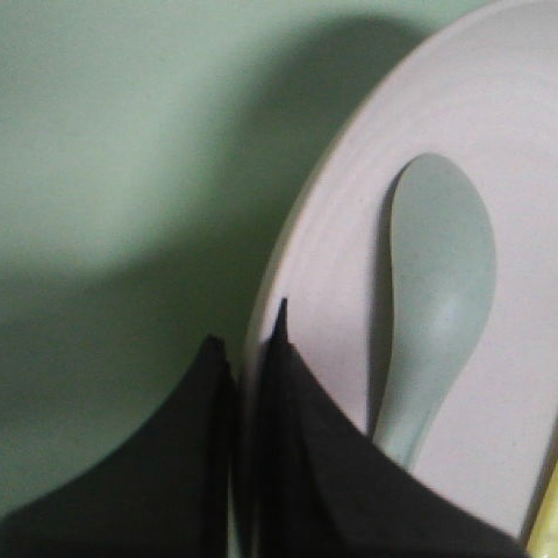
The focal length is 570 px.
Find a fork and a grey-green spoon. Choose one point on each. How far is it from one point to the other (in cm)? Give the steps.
Fork: pixel (557, 528), depth ≈ 21.0 cm
Grey-green spoon: pixel (443, 255), depth ≈ 16.6 cm
Difference in the image plane ≈ 11.5 cm
Depth difference = 21.0 - 16.6 = 4.4 cm
Distance = √(difference in the image plane² + depth difference²) = √(11.5² + 4.4²) = 12.3 cm
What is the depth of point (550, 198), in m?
0.20
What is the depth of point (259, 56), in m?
0.18
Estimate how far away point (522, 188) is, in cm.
19.3
